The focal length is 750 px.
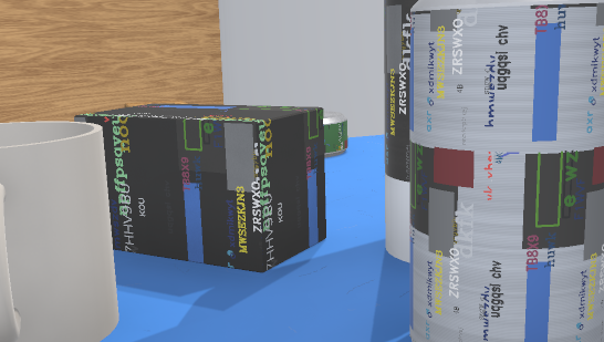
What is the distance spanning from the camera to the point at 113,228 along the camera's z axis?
399 millimetres

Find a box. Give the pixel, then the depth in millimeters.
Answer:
(215,182), 359 millimeters

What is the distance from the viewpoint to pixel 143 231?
0.388 meters

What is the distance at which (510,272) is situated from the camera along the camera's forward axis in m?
0.228

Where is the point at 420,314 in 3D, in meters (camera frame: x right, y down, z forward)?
(0.040, 0.049, 0.253)

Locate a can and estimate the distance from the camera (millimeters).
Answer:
[514, 178], 223 millimeters

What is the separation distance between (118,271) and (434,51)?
20.5cm

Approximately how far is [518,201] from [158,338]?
14.3cm

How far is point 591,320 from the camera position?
23.7cm

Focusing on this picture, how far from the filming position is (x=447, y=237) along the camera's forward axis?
0.777 ft

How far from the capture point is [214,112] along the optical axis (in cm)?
39.0

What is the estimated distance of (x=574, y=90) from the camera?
0.219 meters

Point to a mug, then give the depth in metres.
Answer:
(38, 240), 0.255 metres

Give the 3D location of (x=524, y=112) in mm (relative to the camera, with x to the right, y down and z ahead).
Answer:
(64, -17, 219)

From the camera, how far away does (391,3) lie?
35.5 cm
